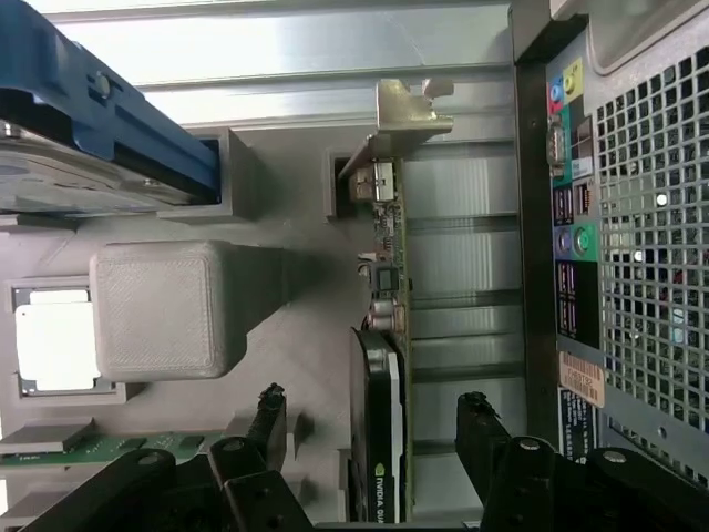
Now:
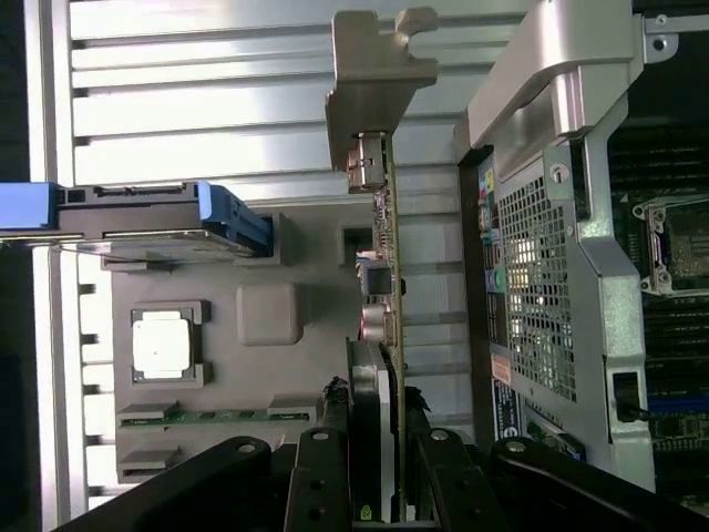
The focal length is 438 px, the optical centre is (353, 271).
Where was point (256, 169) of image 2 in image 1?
[202, 72]
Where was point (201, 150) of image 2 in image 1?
[116, 42]
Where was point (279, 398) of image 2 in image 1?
[242, 414]
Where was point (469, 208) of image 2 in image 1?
[531, 131]
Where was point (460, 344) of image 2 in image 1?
[509, 336]
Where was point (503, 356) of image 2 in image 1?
[587, 362]
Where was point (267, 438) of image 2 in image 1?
hidden
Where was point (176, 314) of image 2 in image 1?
[81, 294]
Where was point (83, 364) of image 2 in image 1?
out of view
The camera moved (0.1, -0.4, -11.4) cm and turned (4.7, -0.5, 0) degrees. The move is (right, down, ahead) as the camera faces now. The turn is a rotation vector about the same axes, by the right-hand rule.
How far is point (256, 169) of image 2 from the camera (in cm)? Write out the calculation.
Same point in image 1: (202, 72)
Lens distortion: small
Without the rotation = (202, 72) rotated by (-4.7, 0.5, 0) degrees = (211, 114)
Shift in y = 114 - 169 = -55 px
Pixels from centre = 114 - 271 = -157 px
Depth = (focal length * move down - pixels from centre * move ahead) / shift = (438 * (-0.4) - (-157) * (-11.4)) / (-55) = (-175.2 - 1789.8) / (-55) = -1965 / (-55) = 35.7 cm
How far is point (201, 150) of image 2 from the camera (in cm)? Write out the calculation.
Same point in image 1: (116, 42)
Lens distortion: small
Without the rotation = (116, 42) rotated by (-4.7, 0.5, 0) degrees = (130, 87)
Shift in x = 130 - 201 = -71 px
Pixels from centre = 130 - 353 = -223 px
Depth = (focal length * move right - pixels from centre * move ahead) / shift = (438 * 0.1 - (-223) * (-11.4)) / (-71) = (43.8 - 2542.2) / (-71) = -2498.4 / (-71) = 35.2 cm
